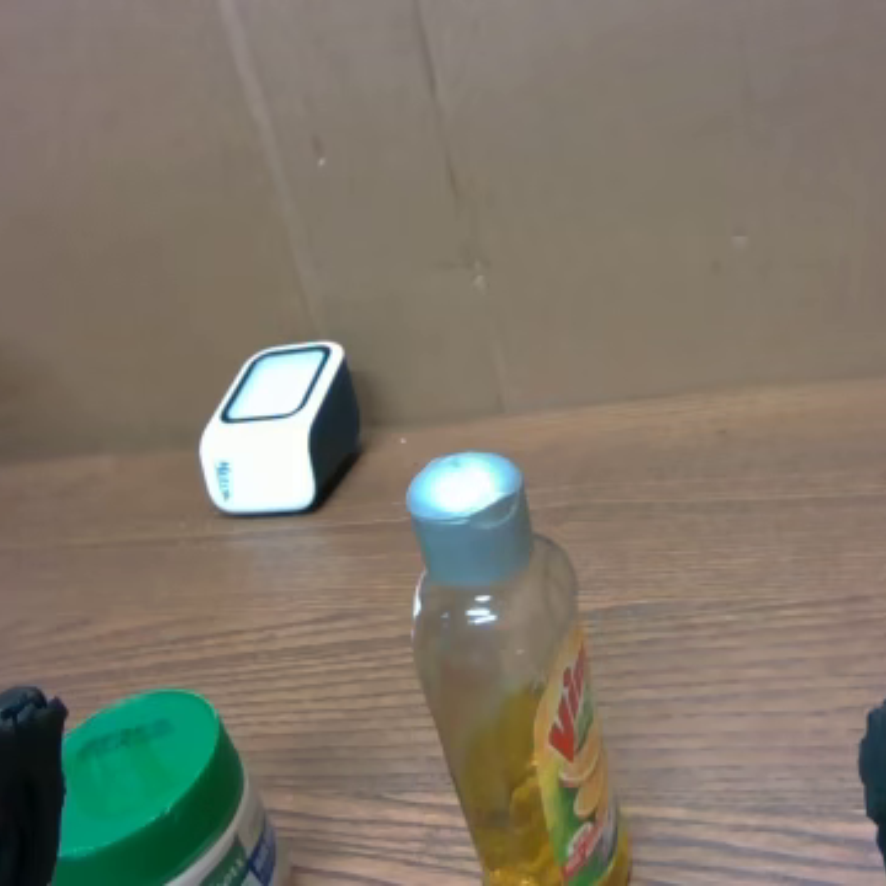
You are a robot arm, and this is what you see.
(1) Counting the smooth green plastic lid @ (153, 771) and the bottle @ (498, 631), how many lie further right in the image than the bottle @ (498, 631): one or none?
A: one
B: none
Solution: B
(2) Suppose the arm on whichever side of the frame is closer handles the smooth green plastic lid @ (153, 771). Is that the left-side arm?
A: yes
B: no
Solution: A
